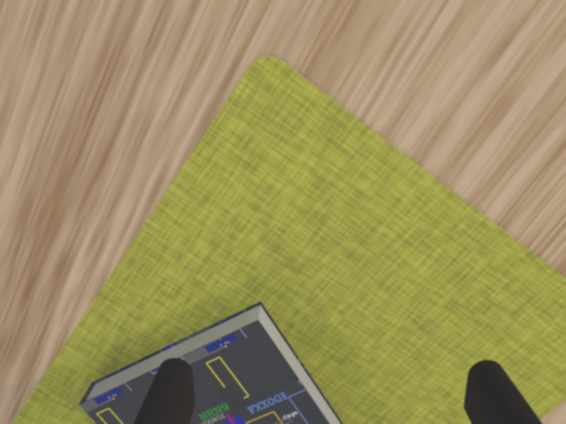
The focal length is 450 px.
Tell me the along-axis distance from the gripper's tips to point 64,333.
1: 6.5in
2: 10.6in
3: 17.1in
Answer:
1
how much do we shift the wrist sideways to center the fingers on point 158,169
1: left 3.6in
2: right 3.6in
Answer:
1
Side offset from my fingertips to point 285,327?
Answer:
Left 0.6in.
